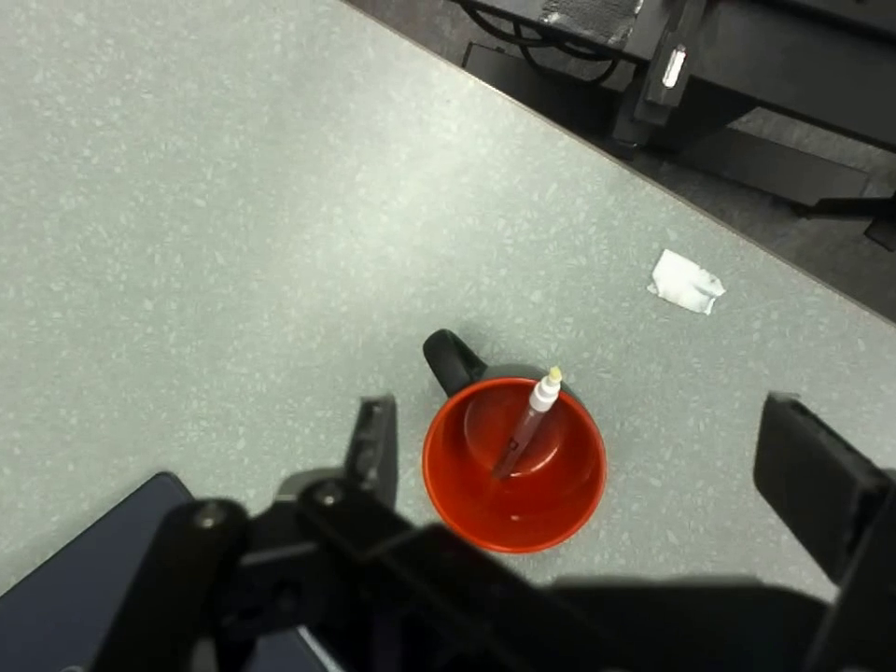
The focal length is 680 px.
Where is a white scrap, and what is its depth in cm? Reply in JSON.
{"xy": [687, 282], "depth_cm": 38.9}
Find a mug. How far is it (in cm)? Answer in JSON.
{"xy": [517, 523], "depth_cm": 36.5}
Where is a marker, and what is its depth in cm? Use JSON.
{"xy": [532, 418], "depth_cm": 33.0}
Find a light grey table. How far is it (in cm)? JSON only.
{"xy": [216, 234], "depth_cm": 42.9}
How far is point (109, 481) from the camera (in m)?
0.462
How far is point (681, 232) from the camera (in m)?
0.388
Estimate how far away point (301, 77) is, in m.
0.409
